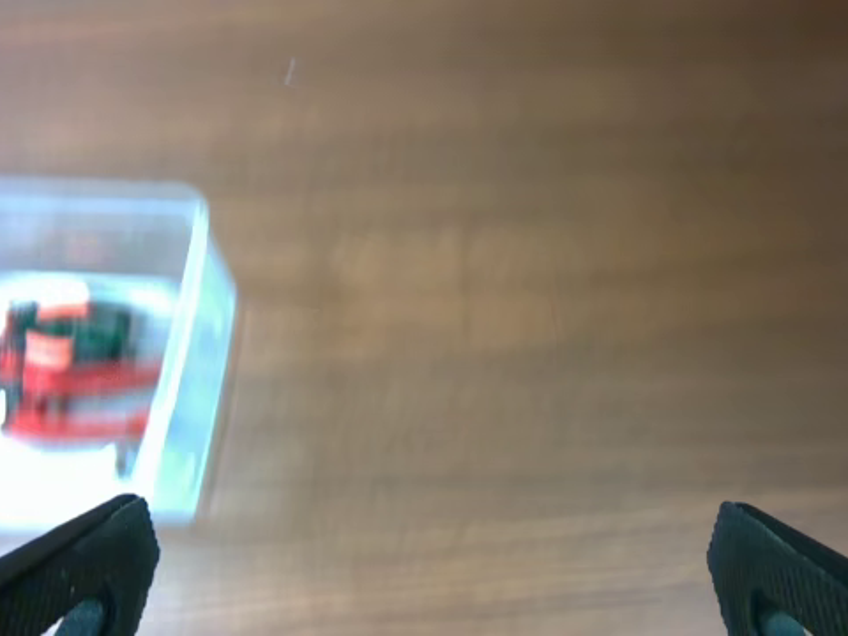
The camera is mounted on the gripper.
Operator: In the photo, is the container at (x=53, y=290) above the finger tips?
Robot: yes
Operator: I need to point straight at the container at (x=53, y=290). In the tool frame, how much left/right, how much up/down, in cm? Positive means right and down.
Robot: [-27.9, 8.5]
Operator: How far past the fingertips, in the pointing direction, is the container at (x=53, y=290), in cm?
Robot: 31.4
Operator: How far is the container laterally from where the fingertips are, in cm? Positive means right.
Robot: -27.9
